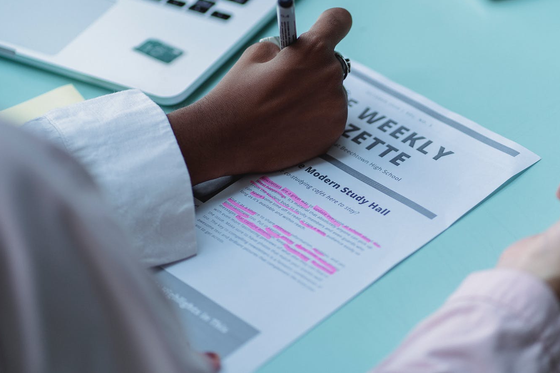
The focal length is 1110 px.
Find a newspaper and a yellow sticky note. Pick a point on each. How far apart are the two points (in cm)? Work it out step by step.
Newspaper: pixel (333, 220), depth ≈ 70.3 cm
Yellow sticky note: pixel (40, 105), depth ≈ 78.1 cm
Gap in the image plane ≈ 22.1 cm
Depth gap = 78.1 - 70.3 = 7.8 cm
Total distance = √(gap in the image plane² + depth gap²) = √(22.1² + 7.8²) = 23.4 cm
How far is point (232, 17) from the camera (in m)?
0.836
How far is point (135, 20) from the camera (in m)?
0.841
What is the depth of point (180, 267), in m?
0.682
